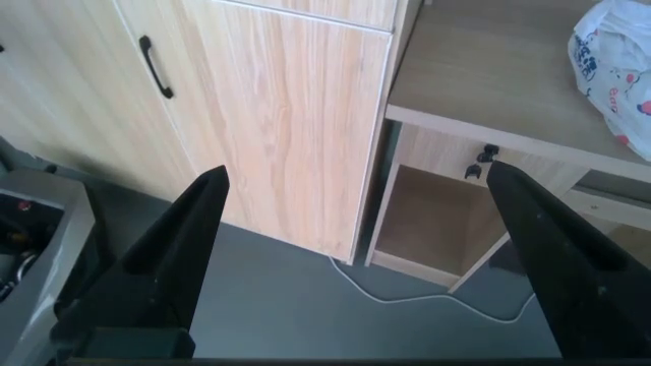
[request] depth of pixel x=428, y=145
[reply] around 22.3 inches
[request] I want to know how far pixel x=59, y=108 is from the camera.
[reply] around 32.3 inches
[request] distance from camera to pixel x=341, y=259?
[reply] around 40.0 inches
